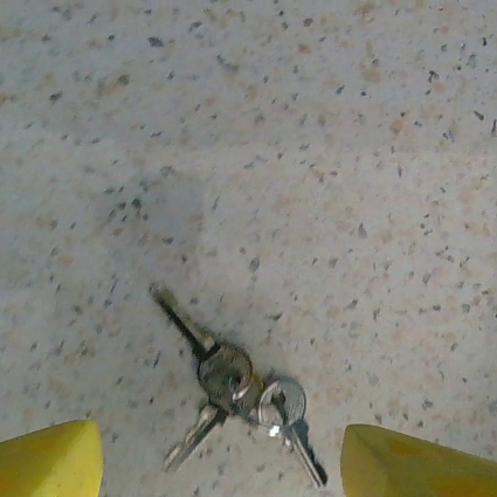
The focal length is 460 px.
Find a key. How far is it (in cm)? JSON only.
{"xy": [212, 415], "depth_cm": 13.4}
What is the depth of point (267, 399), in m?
0.133
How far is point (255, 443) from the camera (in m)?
0.139
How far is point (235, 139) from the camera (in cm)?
12.6
